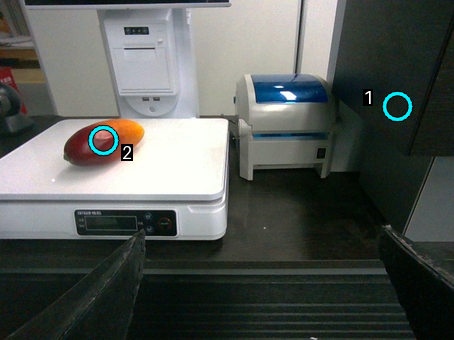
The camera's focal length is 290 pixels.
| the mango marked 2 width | 6.0 cm |
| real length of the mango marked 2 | 11.4 cm |
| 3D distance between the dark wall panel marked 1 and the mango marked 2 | 36.2 cm |
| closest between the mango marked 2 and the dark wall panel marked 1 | the dark wall panel |
